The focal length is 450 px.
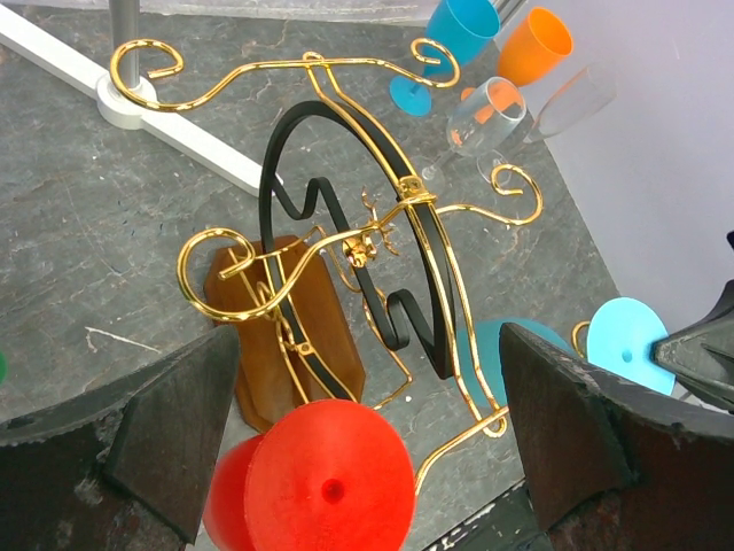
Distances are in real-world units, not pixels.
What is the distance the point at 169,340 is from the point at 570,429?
0.418m

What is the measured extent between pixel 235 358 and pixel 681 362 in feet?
0.932

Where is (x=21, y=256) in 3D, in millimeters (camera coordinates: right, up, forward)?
(-321, 17, 403)

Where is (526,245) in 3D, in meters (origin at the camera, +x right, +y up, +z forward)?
(0.240, 0.047, 0.701)

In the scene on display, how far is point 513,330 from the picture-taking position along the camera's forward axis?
137mm

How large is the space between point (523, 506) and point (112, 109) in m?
0.647

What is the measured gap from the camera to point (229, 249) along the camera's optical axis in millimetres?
482

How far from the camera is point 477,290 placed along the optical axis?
62.6 cm

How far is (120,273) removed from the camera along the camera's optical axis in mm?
435

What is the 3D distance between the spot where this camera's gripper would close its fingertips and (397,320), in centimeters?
16.2

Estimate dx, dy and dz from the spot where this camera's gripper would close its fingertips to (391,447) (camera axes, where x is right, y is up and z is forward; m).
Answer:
(0.010, -0.060, 0.055)

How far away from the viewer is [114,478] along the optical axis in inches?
3.03

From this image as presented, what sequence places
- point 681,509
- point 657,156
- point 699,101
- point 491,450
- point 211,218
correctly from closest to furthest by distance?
point 681,509, point 211,218, point 491,450, point 699,101, point 657,156

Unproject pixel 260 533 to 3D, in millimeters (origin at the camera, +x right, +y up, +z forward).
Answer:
(-45, -102, 175)

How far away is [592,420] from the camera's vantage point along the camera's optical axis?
0.086m

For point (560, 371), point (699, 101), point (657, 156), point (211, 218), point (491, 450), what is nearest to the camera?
point (560, 371)

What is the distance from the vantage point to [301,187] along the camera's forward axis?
0.555m

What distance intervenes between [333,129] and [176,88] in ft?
0.650

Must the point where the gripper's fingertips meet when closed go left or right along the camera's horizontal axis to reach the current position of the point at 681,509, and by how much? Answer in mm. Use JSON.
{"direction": "right", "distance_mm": 46}

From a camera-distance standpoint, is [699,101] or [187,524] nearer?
[187,524]

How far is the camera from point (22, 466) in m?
0.057

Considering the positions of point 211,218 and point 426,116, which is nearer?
point 211,218

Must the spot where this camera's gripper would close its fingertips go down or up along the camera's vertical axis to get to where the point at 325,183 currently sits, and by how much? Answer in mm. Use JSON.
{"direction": "up", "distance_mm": 89}

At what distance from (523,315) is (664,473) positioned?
610 mm

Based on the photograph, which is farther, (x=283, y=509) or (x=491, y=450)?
(x=491, y=450)

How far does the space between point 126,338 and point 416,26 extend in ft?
2.189

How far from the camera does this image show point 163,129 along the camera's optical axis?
481 mm
